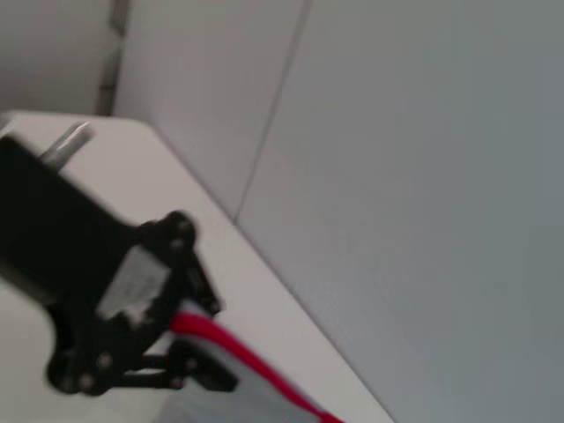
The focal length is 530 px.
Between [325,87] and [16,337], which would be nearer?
[16,337]

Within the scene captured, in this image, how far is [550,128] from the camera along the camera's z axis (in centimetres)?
34.7

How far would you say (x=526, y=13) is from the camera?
13.96 inches

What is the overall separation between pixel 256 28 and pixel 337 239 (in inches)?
9.89

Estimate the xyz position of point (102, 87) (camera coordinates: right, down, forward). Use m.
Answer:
(-0.293, -0.198, 0.851)

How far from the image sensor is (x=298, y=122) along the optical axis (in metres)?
0.539

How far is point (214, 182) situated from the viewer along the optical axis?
0.675 metres

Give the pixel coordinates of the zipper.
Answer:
(237, 348)

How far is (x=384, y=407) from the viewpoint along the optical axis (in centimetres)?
47.7

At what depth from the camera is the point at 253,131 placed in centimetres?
60.0

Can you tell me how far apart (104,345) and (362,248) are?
1.017 ft

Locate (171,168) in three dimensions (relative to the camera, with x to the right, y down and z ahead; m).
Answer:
(-0.153, -0.058, 0.699)

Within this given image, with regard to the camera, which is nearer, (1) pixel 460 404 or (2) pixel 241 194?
(1) pixel 460 404

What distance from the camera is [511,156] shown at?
36.9 centimetres

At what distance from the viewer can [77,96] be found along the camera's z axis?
0.834 meters

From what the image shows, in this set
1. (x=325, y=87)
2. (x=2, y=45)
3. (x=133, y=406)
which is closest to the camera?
(x=133, y=406)

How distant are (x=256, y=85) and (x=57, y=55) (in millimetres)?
358

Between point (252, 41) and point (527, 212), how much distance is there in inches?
13.98
